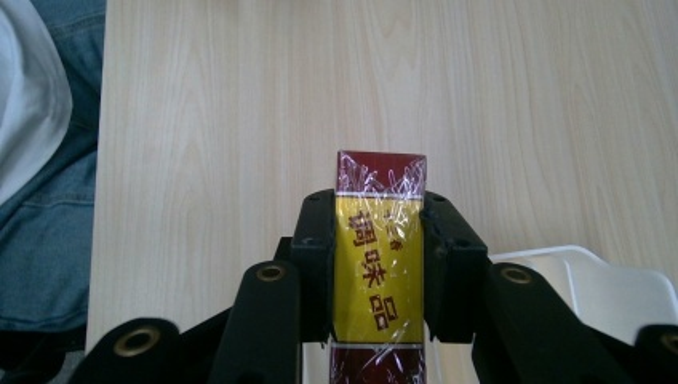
[INFO] the spot at (360, 245) distance to camera: 9 cm
[INFO] the spot at (630, 189) distance to camera: 32 cm
[INFO] the spot at (296, 175) distance to camera: 28 cm
[INFO] the spot at (123, 301) distance to camera: 25 cm
[INFO] the spot at (66, 298) distance to camera: 34 cm
[INFO] the spot at (528, 256) distance to camera: 28 cm
[INFO] measured depth of the spot at (173, 280): 26 cm
